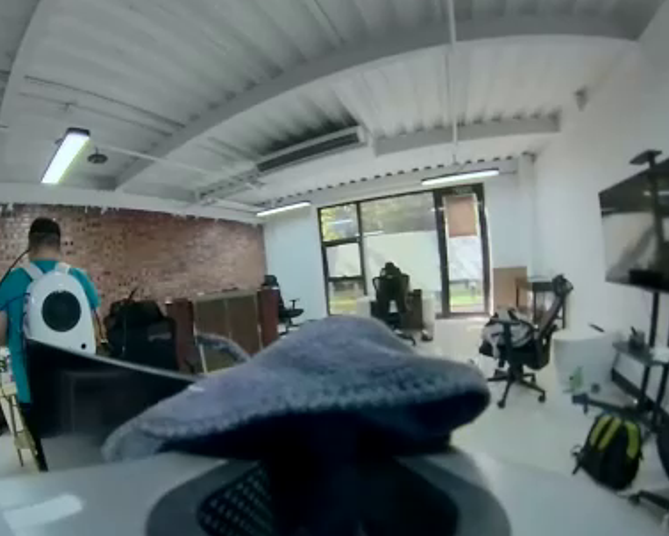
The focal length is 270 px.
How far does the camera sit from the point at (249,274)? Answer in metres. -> The camera is 5.572 m from the point at (249,274).
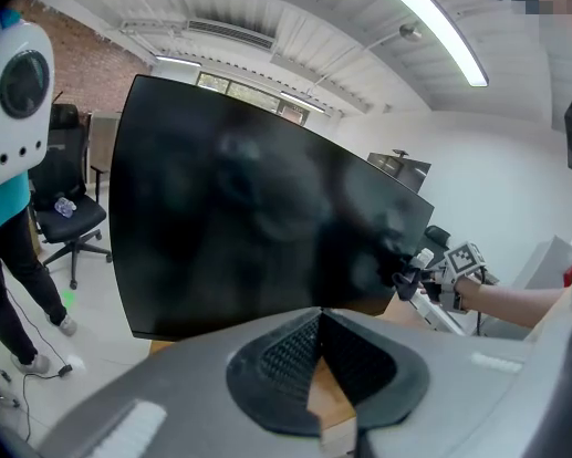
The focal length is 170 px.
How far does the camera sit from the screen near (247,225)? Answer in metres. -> The camera is 0.210 m from the screen near (247,225).
